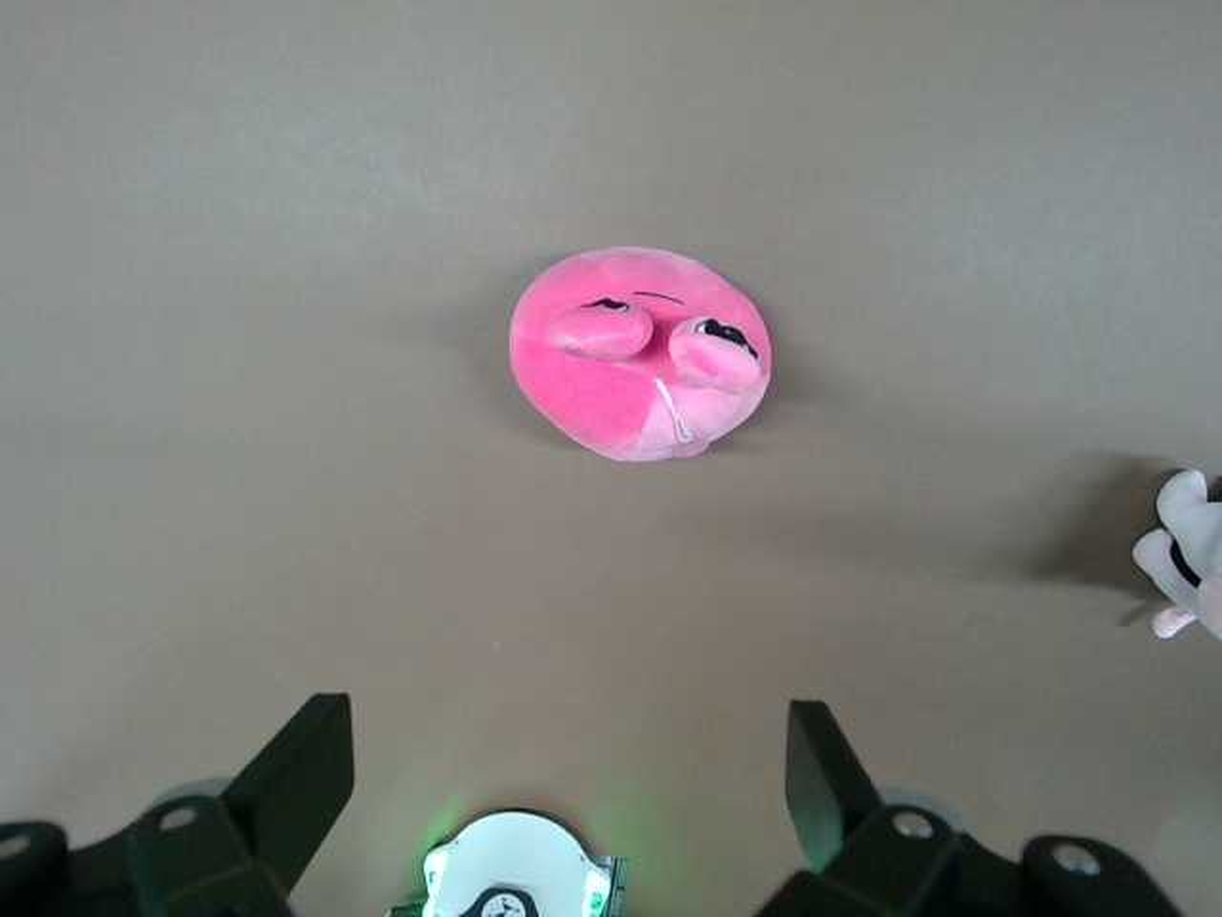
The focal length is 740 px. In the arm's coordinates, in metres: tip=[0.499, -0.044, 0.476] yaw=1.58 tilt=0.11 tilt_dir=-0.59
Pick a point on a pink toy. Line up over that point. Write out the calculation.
Pink toy: pixel (638, 356)
Spot straight below the gripper: (634, 459)
Gap right in the picture ≈ 0.007 m
Gap up in the picture ≈ 0.076 m
Picture right, in the arm's axes = (cos(yaw), sin(yaw)) = (cos(1.58), sin(1.58)) = (-0.009, 1.000)
Picture up, in the arm's axes = (-sin(yaw), cos(yaw)) = (-1.000, -0.009)
Move = gap right × picture right + gap up × picture up = 0.007 × (-0.009, 1.000) + 0.076 × (-1.000, -0.009) = (-0.076, 0.006) m
Target = tip + move = (0.499, -0.044) + (-0.076, 0.006) = (0.423, -0.038) m
Distance to move = √((-0.076)² + 0.006²) = 0.076 m
Lined up already (within 0.02 m)? 0.076 ≥ 0.02, so no
